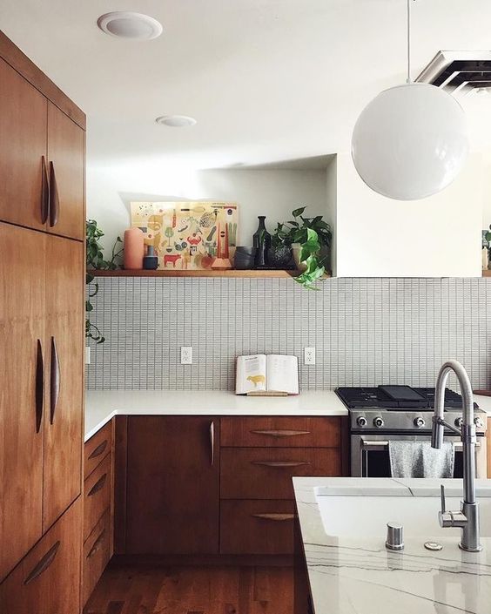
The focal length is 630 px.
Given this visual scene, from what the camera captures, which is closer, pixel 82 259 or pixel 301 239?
pixel 82 259

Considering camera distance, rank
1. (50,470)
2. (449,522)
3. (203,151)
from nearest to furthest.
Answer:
(449,522)
(50,470)
(203,151)

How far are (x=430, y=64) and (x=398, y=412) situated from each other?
73.4 inches

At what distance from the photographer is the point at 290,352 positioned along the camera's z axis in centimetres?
404

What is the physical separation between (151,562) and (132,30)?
9.12 ft

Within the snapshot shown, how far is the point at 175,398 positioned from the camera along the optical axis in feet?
12.2

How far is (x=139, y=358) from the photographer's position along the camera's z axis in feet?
13.2

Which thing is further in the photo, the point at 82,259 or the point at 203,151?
the point at 203,151

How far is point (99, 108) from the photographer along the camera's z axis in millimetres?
2740

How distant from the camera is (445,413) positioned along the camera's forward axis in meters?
3.32

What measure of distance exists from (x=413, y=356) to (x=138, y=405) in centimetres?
176

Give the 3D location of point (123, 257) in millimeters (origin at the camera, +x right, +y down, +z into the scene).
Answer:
(-778, -316, 4020)

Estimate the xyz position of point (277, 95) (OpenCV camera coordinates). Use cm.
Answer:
(13, -86, 256)

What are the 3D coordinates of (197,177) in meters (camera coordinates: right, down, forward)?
(-0.31, -0.83, 4.04)

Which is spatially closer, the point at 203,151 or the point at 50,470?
the point at 50,470

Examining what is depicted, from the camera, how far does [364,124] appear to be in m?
1.46

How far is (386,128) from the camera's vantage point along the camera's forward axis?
140cm

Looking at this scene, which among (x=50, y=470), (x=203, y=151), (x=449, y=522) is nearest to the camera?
(x=449, y=522)

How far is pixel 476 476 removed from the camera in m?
3.22

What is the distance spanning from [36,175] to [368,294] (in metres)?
2.61

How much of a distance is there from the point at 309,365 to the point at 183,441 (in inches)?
40.0

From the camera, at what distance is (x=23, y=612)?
5.85 ft

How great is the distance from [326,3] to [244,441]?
7.66ft
